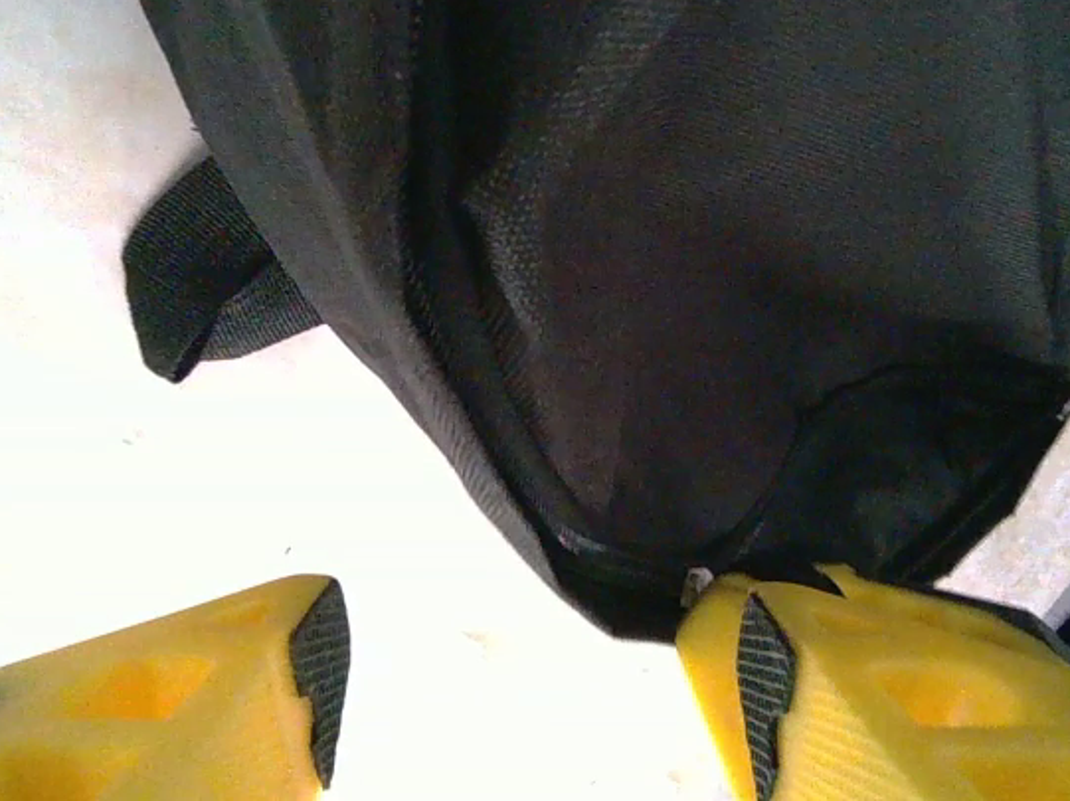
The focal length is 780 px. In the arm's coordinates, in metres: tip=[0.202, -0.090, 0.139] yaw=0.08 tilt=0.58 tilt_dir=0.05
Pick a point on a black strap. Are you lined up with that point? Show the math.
Black strap: pixel (214, 295)
Going straight down, the gripper lands at: (269, 284)
Offset right in the picture ≈ -0.012 m
Offset up in the picture ≈ -0.002 m
Picture right, in the arm's axes = (cos(yaw), sin(yaw)) = (cos(0.08), sin(0.08)) = (0.997, 0.080)
Picture up, in the arm's axes = (-sin(yaw), cos(yaw)) = (-0.080, 0.997)
Move = offset right × picture right + offset up × picture up = -0.012 × (0.997, 0.080) + (-0.002) × (-0.080, 0.997) = (-0.012, -0.003) m
New position = tip + move = (0.202, -0.090) + (-0.012, -0.003) = (0.190, -0.093) m
Length of the move = √((-0.012)² + (-0.003)²) = 0.012 m
Lined up (within 0.02 m)? 0.012 < 0.02, so yes
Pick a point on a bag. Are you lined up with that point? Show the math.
Bag: pixel (481, 169)
Going straight down, the gripper lands at: (269, 284)
Offset right in the picture ≈ 0.002 m
Offset up in the picture ≈ 0.051 m
Picture right, in the arm's axes = (cos(yaw), sin(yaw)) = (cos(0.08), sin(0.08)) = (0.997, 0.080)
Picture up, in the arm's axes = (-sin(yaw), cos(yaw)) = (-0.080, 0.997)
Move = offset right × picture right + offset up × picture up = 0.002 × (0.997, 0.080) + 0.051 × (-0.080, 0.997) = (-0.002, 0.051) m
New position = tip + move = (0.202, -0.090) + (-0.002, 0.051) = (0.200, -0.039) m
Length of the move = √((-0.002)² + 0.051²) = 0.051 m
Lined up (within 0.02 m)? 0.051 ≥ 0.02, so no
